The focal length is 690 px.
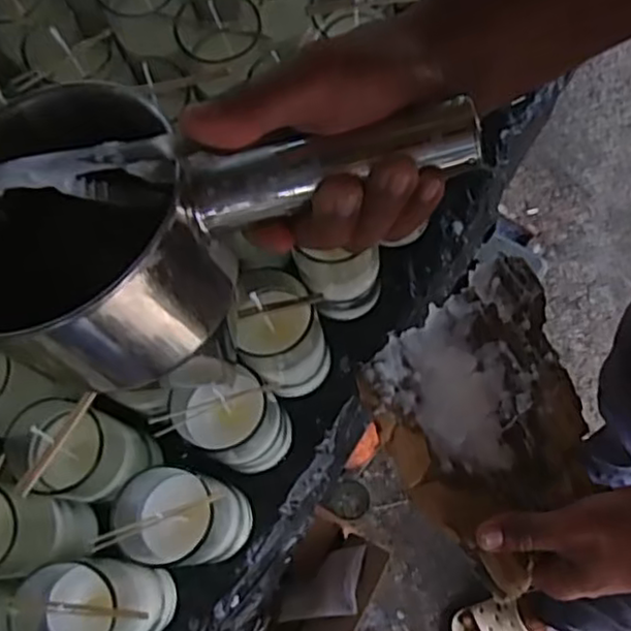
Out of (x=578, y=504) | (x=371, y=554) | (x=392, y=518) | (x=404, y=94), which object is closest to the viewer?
(x=404, y=94)

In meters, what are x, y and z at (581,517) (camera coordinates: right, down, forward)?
(0.147, 0.111, 0.350)

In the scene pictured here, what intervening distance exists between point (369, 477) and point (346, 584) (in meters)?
0.311

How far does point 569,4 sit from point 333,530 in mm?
805

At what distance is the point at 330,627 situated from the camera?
89.1cm

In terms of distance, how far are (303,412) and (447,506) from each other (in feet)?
0.709

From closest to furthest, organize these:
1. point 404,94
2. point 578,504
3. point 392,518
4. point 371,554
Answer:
point 404,94 → point 578,504 → point 371,554 → point 392,518

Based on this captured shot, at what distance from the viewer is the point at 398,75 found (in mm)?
289

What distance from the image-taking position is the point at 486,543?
37.3 cm

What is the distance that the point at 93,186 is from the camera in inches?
12.41

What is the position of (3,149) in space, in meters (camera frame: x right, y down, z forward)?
(-0.140, -0.073, 0.351)

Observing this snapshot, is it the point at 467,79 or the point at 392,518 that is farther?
the point at 392,518

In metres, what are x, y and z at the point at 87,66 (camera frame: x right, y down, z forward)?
(-0.166, -0.182, 0.574)

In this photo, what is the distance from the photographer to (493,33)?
1.045 feet

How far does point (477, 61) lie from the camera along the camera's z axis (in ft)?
1.050

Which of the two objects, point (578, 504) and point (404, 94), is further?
point (578, 504)

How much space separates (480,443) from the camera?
0.409m

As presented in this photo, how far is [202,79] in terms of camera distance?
55.6 cm

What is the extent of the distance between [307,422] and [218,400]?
0.132m

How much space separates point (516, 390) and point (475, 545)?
0.099 meters

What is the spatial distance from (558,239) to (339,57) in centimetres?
112.3

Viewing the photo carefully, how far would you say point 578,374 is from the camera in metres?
1.210

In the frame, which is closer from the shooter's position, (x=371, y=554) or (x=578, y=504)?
(x=578, y=504)
